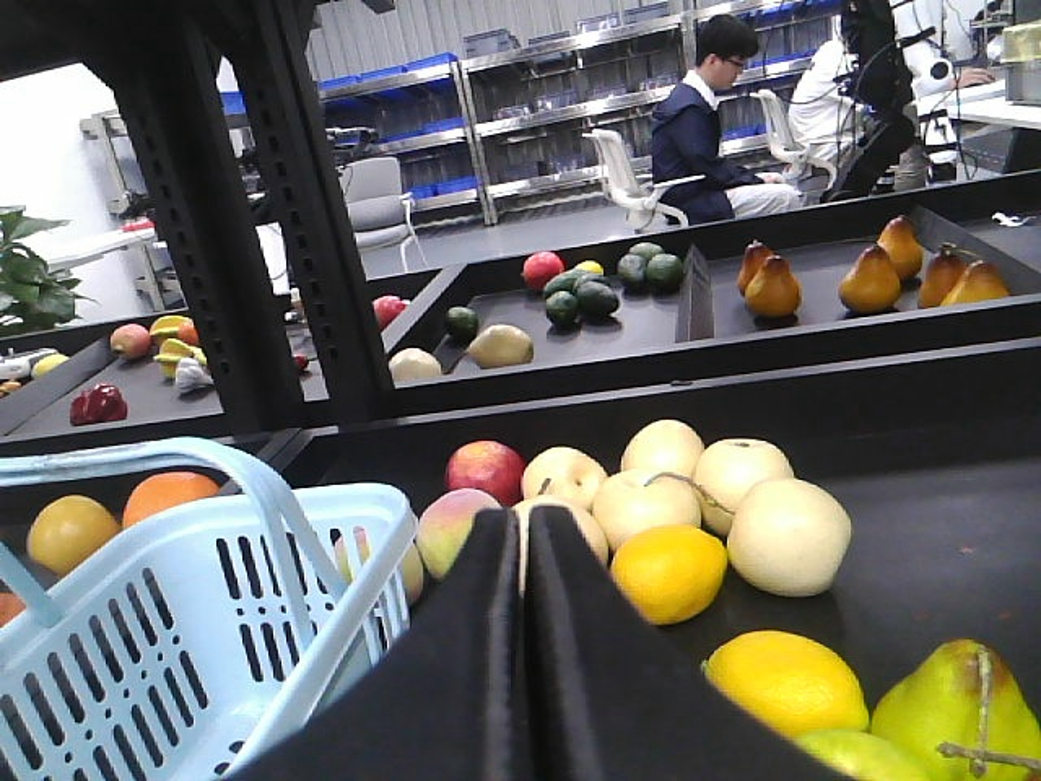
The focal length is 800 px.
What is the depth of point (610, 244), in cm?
156.9
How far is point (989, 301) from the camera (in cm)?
84.3
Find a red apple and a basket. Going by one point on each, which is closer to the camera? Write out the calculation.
Red apple: at (544, 267), depth: about 152.6 cm
Basket: at (192, 643), depth: about 54.1 cm
Depths: 54.1 < 152.6
Answer: basket
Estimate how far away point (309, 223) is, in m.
0.829
